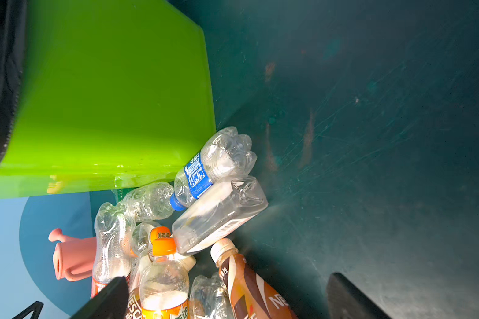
Input: Put a dot at the midpoint of the brown coffee bottle at (259,311) and the orange-labelled bottle at (163,314): is the brown coffee bottle at (259,311) to the dot's right or left?
Output: Right
Input: In standard pixel coordinates, does the brown coffee bottle at (259,311) have a smaller x-coordinate than the orange-labelled bottle at (163,314)?
Output: No
